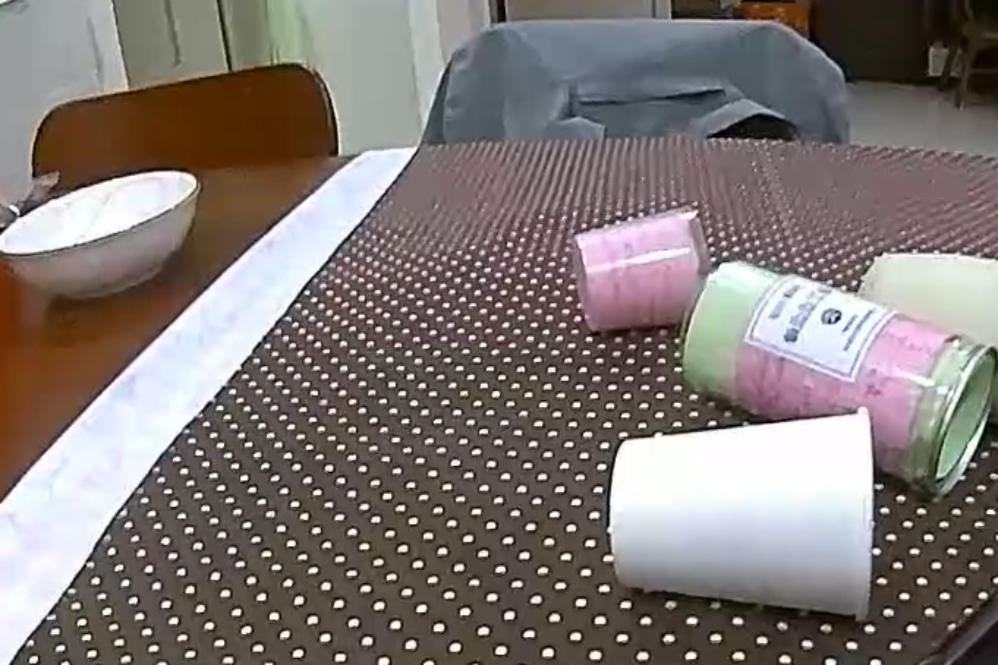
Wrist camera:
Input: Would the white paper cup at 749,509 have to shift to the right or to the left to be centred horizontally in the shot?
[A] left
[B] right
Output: A
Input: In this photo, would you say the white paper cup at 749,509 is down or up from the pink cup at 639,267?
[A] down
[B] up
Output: A
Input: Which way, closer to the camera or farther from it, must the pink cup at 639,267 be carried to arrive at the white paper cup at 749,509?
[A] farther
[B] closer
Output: B
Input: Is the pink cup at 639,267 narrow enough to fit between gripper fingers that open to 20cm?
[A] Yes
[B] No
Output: A
